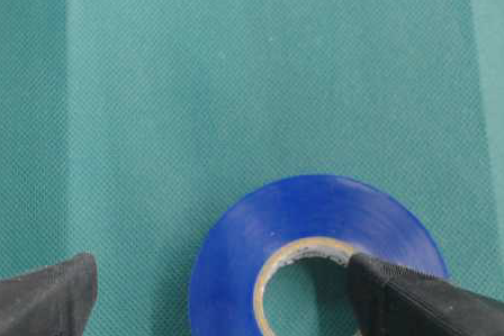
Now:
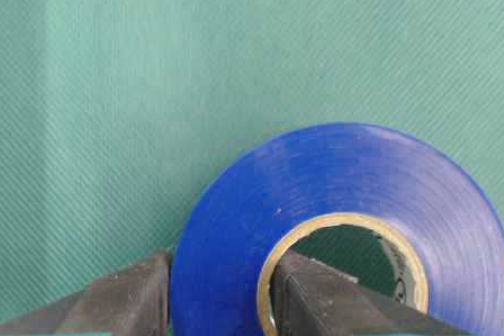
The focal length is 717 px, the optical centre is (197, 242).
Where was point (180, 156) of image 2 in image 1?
[174, 204]
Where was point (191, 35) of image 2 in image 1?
[180, 114]
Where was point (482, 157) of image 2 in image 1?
[415, 192]
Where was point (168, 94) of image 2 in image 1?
[163, 158]
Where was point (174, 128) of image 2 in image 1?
[169, 183]
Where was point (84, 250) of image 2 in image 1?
[100, 281]
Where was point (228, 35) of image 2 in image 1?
[208, 112]
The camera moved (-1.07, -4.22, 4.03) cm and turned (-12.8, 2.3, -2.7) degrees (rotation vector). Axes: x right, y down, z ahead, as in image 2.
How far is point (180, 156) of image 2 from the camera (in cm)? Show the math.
Same point in image 1: (174, 204)
Lens distortion: small
Corrected for the turn = (174, 204) rotated by (12.8, -2.3, 2.7) degrees = (149, 37)
Shift in y = 37 − 156 = -119 px
Pixels from centre = 37 − 242 = -205 px
Depth = (focal length × move down − pixels from centre × move ahead) / shift = (717 × (-4.22) − (-205) × 4.03) / (-119) = (-3025.74 − (-826.15)) / (-119) = -2199.59 / (-119) = 18.5 cm
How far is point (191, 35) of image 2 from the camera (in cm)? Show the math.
Same point in image 1: (180, 114)
Lens distortion: small
Corrected for the turn = (180, 114) rotated by (12.8, -2.3, 2.7) degrees = (159, -63)
Shift in y = -63 − 35 = -98 px
Pixels from centre = -63 − 242 = -305 px
Depth = (focal length × move down − pixels from centre × move ahead) / shift = (717 × (-4.22) − (-305) × 4.03) / (-98) = (-3025.74 − (-1229.15)) / (-98) = -1796.59 / (-98) = 18.3 cm
